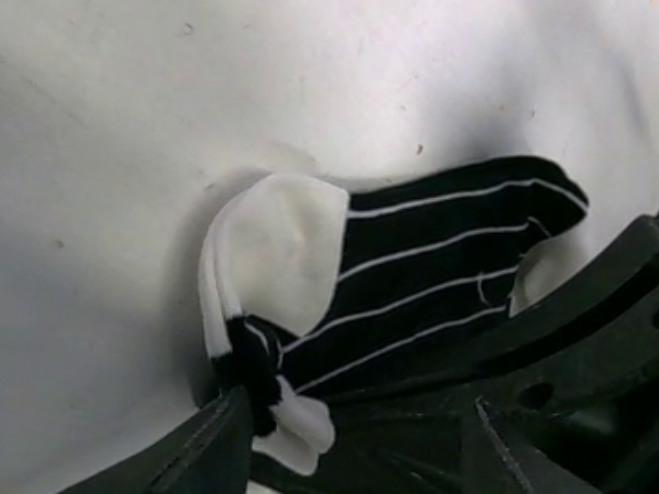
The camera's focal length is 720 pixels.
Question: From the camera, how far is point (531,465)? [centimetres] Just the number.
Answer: 9.9

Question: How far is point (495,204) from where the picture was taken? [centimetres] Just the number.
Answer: 23.1

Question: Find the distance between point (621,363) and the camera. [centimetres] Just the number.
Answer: 14.6

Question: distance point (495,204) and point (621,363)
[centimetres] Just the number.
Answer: 9.3

